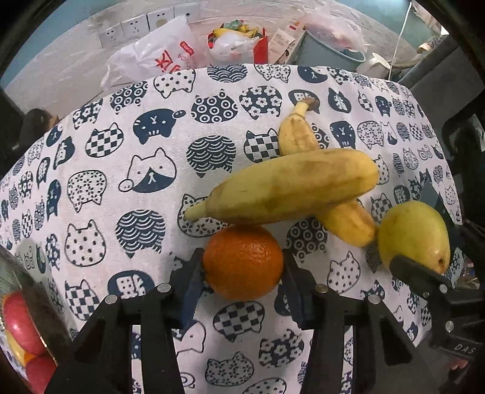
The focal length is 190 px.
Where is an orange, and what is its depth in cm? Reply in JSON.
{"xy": [243, 257], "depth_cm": 9.3}
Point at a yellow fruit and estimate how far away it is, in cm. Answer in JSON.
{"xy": [292, 186], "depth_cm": 8.1}
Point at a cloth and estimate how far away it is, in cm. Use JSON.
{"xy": [95, 203], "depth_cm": 11.5}
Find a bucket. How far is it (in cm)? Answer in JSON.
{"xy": [315, 52], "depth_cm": 42.5}
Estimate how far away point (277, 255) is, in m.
0.100
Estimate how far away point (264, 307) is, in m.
0.130
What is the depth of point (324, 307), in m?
0.063
